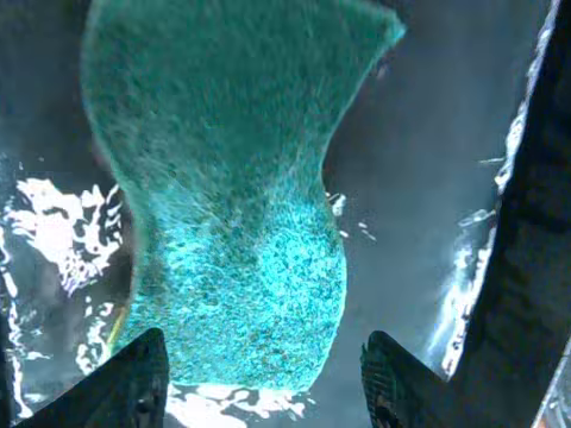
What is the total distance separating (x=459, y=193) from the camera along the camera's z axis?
134 millimetres

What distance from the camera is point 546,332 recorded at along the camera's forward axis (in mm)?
126

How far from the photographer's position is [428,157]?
0.419ft

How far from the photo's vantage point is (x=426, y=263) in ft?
0.47

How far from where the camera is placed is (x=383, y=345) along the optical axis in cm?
8.4

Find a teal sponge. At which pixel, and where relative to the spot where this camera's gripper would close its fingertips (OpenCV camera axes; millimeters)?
[228, 202], offset (-12, -37, 24)

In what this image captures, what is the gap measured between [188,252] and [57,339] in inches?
2.17

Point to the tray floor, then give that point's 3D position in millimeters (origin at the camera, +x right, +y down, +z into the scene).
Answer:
[50,226], at (-71, 4, 113)

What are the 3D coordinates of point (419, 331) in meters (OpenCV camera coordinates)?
(0.052, 0.046, 0.153)

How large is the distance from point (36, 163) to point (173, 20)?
0.183ft

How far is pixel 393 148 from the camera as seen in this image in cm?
12.4

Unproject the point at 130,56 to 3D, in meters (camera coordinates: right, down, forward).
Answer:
(-0.042, -0.042, 0.101)

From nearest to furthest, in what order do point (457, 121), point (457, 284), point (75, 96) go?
point (75, 96) → point (457, 121) → point (457, 284)

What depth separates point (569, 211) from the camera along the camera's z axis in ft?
0.40

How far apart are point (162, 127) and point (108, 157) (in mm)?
18

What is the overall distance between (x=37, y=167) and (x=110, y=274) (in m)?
0.04

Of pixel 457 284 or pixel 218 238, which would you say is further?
pixel 457 284

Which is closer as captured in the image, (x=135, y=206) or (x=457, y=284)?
(x=135, y=206)

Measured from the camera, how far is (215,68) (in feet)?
0.34
